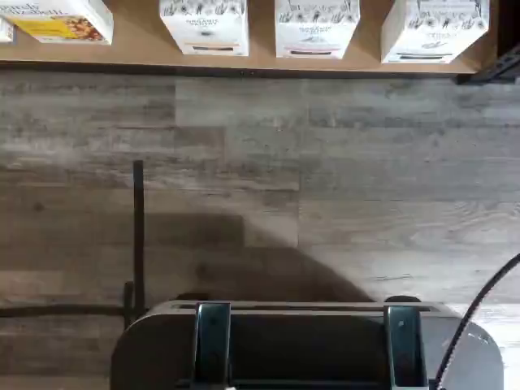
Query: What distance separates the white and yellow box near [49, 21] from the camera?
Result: 78.6 centimetres.
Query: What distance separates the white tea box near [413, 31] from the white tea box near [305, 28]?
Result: 15.7 centimetres.
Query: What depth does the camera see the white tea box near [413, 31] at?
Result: 71.0 centimetres.
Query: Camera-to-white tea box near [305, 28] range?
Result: 72.7 centimetres.
